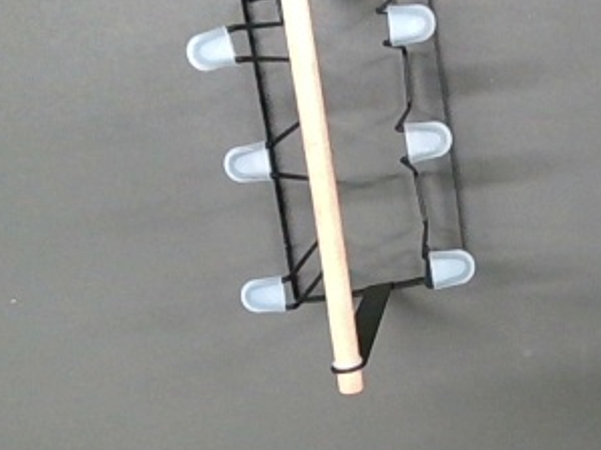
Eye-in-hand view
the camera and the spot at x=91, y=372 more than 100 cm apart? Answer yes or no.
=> no
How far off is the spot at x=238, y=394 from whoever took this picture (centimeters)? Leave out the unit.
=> 62.8
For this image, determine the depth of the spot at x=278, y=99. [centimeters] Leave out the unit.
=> 58.4
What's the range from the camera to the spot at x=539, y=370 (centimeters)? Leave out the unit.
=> 58.1
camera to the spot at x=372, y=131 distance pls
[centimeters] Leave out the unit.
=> 57.6
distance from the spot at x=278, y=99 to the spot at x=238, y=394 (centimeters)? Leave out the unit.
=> 23.3
